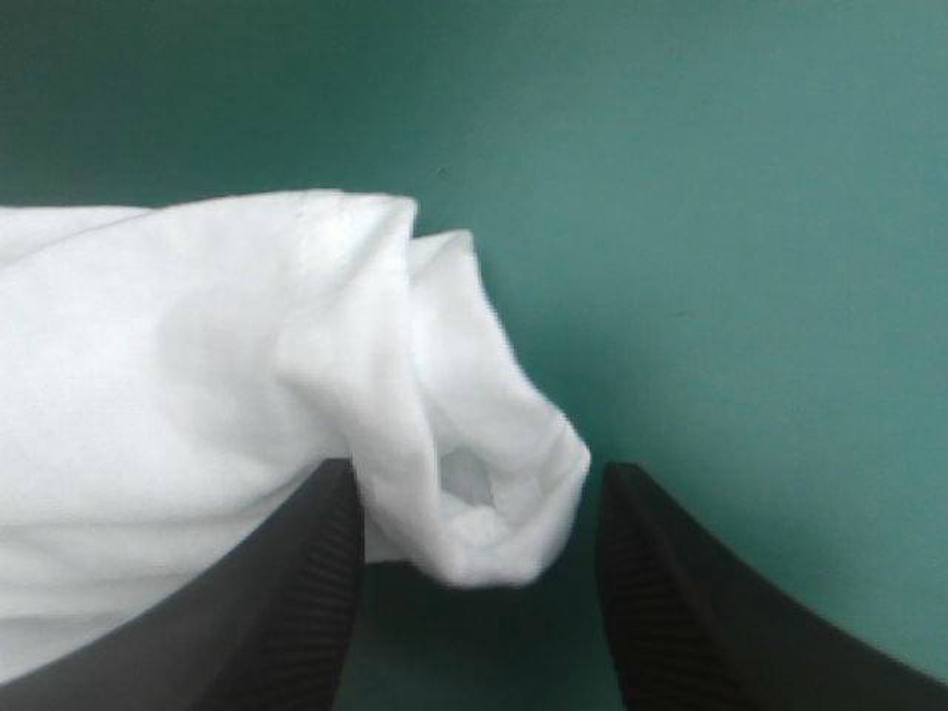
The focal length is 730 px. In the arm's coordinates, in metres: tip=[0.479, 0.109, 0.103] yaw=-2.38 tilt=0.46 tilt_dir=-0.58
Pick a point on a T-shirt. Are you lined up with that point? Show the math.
T-shirt: pixel (474, 491)
Going straight down, the gripper lands at: (483, 508)
Gap right in the picture ≈ -0.001 m
Gap up in the picture ≈ 0.003 m
Picture right, in the arm's axes = (cos(yaw), sin(yaw)) = (cos(-2.38), sin(-2.38)) = (-0.724, -0.690)
Picture up, in the arm's axes = (-sin(yaw), cos(yaw)) = (0.690, -0.724)
Move = gap right × picture right + gap up × picture up = -0.001 × (-0.724, -0.690) + 0.003 × (0.690, -0.724) = (0.003, -0.001) m
Target = tip + move = (0.479, 0.109) + (0.003, -0.001) = (0.482, 0.108) m
Distance to move = √(0.003² + (-0.001)²) = 0.003 m
Lined up (within 0.02 m)? 0.003 < 0.02, so yes
